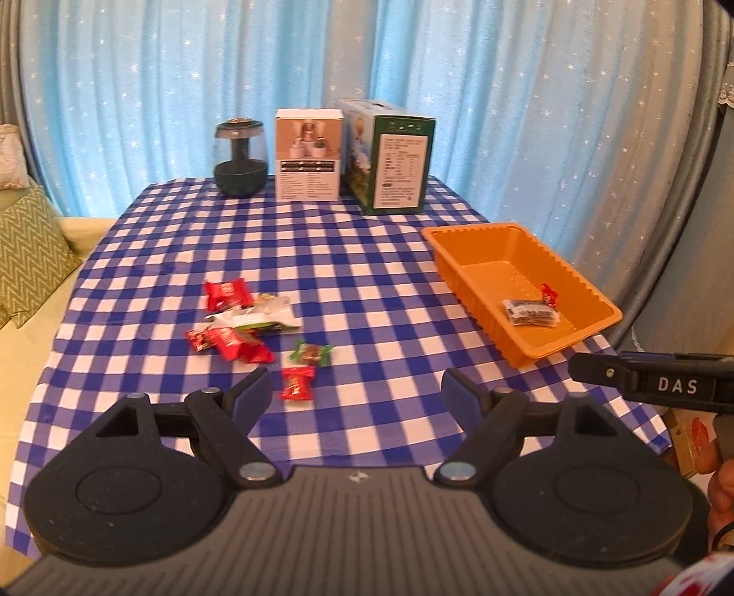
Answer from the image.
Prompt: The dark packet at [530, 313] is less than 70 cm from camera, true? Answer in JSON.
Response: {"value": true}

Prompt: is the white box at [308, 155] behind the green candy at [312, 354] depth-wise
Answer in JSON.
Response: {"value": true}

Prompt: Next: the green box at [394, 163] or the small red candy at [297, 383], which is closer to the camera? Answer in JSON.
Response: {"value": "small red candy"}

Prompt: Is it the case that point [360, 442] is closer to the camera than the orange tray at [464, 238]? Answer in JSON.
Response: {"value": true}

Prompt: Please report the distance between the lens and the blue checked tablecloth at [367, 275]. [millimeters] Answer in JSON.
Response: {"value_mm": 505}

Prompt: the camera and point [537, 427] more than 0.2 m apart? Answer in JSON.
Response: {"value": false}

